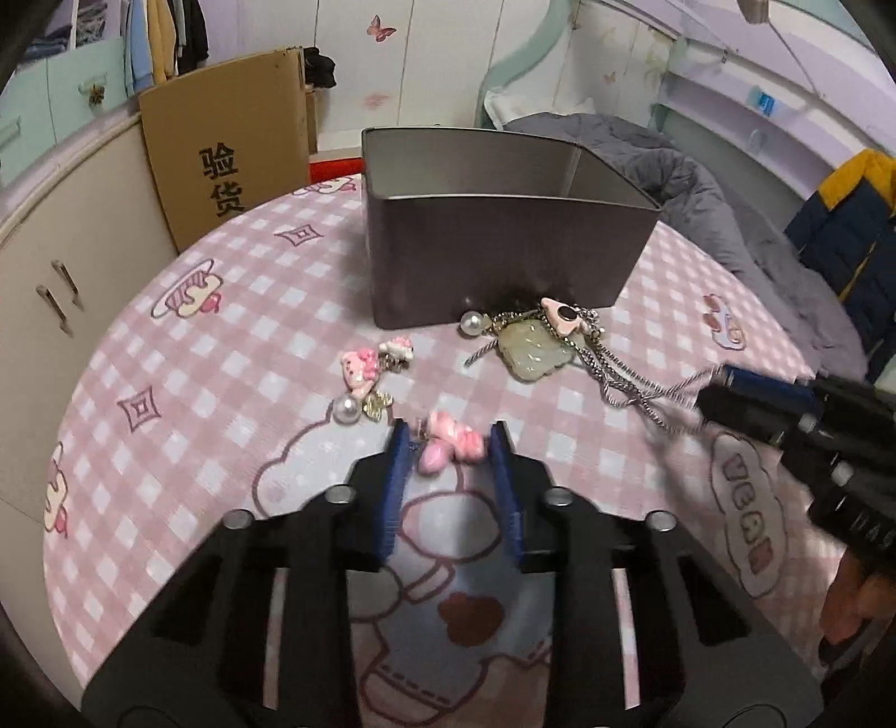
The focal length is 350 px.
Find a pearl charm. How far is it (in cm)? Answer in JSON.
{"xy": [346, 407], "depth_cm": 13.1}
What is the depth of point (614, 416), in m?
0.143
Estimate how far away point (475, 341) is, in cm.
16.2
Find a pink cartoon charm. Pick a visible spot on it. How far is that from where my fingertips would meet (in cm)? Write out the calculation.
Where the fingertips would meet: pixel (449, 436), depth ≈ 13.1 cm
Pink cartoon charm: pixel (359, 365), depth ≈ 13.7 cm
Forward = object depth − fingertip depth = 13.7 − 13.1 = 0.6 cm
Right of the fingertips ≈ -3.7 cm
Down from the fingertips ≈ -2.7 cm
Straight-line distance = √(forward² + right² + down²) = √(0.6² + (-3.7)² + (-2.7)²) = 4.6 cm
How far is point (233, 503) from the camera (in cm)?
9.9
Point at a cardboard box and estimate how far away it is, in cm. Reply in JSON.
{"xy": [225, 130], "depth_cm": 60.4}
